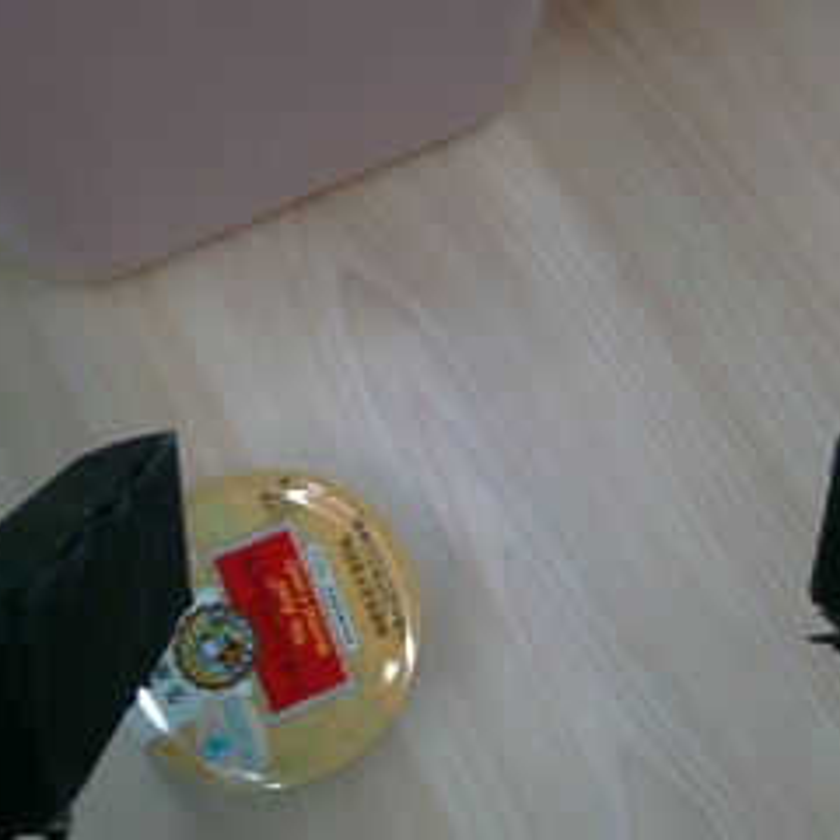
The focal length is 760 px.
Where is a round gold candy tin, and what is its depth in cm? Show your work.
Location: (278, 691)
Endpoints: (244, 788), (327, 480)
Size in pixels = √((327 - 244)² + (788 - 480)²) = 319 px
Physical size ≈ 6.8 cm
Distance from the camera = focal length × physical size / size in pixels = 760 × 6.8 / 319 = 16.2 cm
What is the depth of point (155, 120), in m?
0.16
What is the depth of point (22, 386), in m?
0.19
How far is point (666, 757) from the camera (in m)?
0.20
